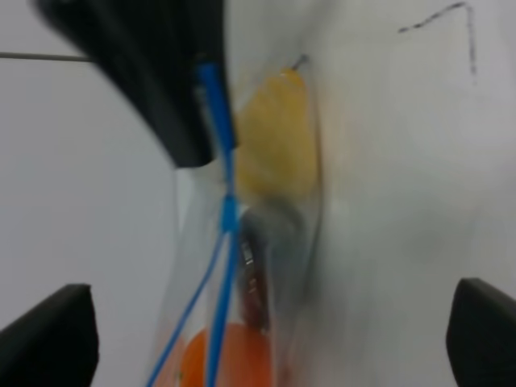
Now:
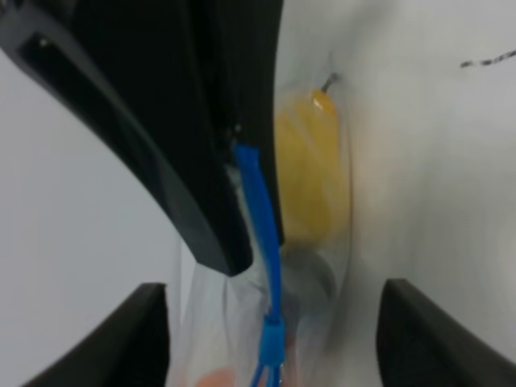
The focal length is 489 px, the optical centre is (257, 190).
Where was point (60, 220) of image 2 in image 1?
[71, 216]
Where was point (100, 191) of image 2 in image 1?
[106, 188]
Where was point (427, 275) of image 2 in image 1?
[378, 208]
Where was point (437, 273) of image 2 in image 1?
[384, 205]
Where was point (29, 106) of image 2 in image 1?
[40, 115]
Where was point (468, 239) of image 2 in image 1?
[404, 171]
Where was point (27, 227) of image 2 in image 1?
[42, 224]
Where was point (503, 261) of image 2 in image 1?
[429, 183]
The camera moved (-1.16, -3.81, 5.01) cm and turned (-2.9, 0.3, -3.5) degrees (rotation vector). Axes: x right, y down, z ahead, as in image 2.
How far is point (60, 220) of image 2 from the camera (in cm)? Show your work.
Same point in image 1: (71, 216)
Lens distortion: small
With the camera's turn undone = (71, 216) rotated by (2.9, -0.3, 3.5) degrees = (68, 180)
Shift in y = 180 − 220 = -40 px
Pixels from centre = 180 − 190 = -10 px
Depth = (focal length × move down − pixels from centre × move ahead) / shift = (489 × (-3.81) − (-10) × 5.01) / (-40) = (-1863.09 − (-50.1)) / (-40) = -1812.99 / (-40) = 45.3 cm
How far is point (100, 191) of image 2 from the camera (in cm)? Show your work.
Same point in image 1: (106, 188)
Lens distortion: small
With the camera's turn undone = (106, 188) rotated by (2.9, -0.3, 3.5) degrees = (104, 154)
Shift in y = 154 − 191 = -37 px
Pixels from centre = 154 − 190 = -36 px
Depth = (focal length × move down − pixels from centre × move ahead) / shift = (489 × (-3.81) − (-36) × 5.01) / (-37) = (-1863.09 − (-180.36)) / (-37) = -1682.73 / (-37) = 45.5 cm
